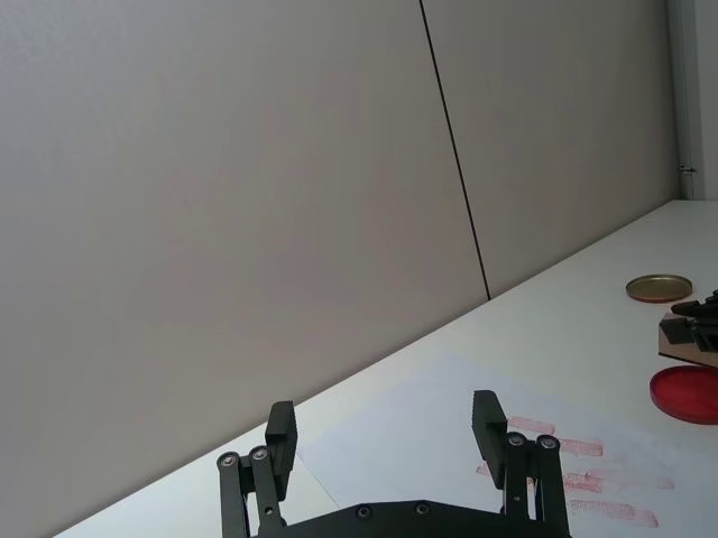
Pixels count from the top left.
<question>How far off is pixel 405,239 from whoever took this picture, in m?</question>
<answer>Maybe 0.546 m.</answer>
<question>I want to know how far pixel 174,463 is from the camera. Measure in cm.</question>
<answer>That's 45.7 cm.</answer>
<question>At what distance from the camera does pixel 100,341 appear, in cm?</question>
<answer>I'd say 41.4 cm.</answer>
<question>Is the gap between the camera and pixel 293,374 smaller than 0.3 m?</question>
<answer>nope</answer>
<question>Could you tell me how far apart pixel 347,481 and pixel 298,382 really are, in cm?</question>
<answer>That's roughly 15.7 cm.</answer>
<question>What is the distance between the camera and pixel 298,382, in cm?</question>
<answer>That's 50.9 cm.</answer>
